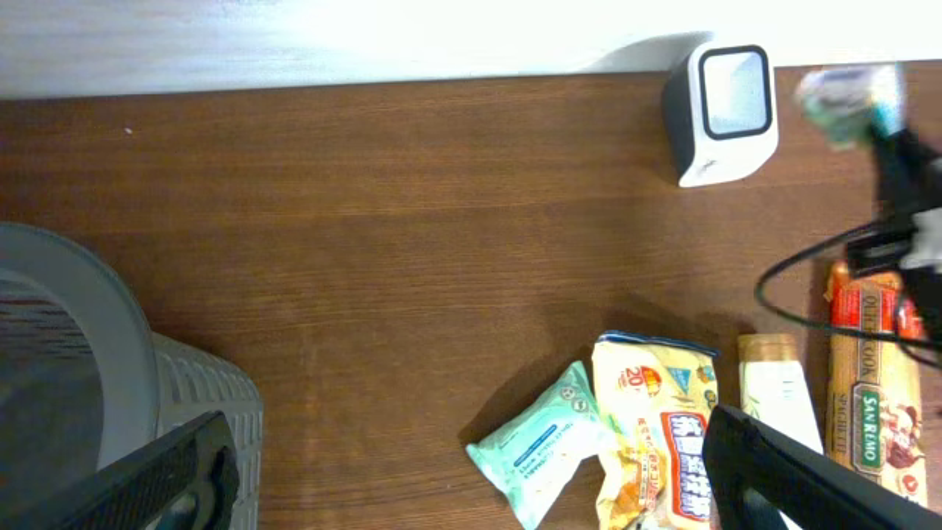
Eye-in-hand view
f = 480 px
Q: how far are the fingertips from the held pack @ 845,102? Tell me briefly.
=> Right now, the held pack @ 845,102 is 38.6 centimeters from the gripper tips.
